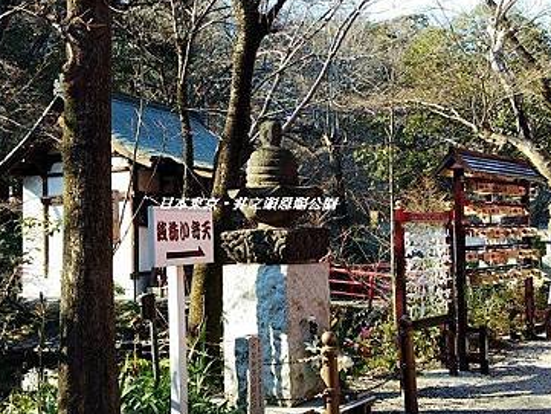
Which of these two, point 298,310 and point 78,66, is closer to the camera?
point 78,66

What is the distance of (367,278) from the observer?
9.58 metres

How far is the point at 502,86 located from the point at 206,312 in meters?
5.03

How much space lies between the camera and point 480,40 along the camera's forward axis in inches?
400

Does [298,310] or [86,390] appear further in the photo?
[298,310]

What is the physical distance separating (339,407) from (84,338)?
1654 millimetres

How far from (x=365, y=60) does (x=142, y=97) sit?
10.9 feet

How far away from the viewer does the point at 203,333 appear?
642 cm

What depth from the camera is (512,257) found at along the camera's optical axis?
891 cm

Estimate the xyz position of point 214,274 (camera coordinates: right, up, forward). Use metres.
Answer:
(-0.50, -0.55, 6.64)

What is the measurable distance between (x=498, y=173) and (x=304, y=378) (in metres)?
3.72

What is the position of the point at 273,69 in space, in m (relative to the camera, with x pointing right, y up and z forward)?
(-0.02, 1.79, 10.55)

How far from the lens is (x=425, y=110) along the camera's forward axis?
402 inches

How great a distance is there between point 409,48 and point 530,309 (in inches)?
147

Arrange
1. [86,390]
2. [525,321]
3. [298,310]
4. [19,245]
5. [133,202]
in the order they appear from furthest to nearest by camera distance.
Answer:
[133,202] → [525,321] → [19,245] → [298,310] → [86,390]

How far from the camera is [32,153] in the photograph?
12.4 metres

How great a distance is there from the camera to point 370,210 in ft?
35.9

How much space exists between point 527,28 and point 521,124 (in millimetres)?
1164

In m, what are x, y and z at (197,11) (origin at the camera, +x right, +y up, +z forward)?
(-0.86, 2.15, 8.86)

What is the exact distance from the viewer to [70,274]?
4227 millimetres

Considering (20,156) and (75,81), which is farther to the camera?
(20,156)

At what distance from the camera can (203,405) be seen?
4.89 metres

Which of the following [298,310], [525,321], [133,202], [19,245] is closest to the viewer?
[298,310]
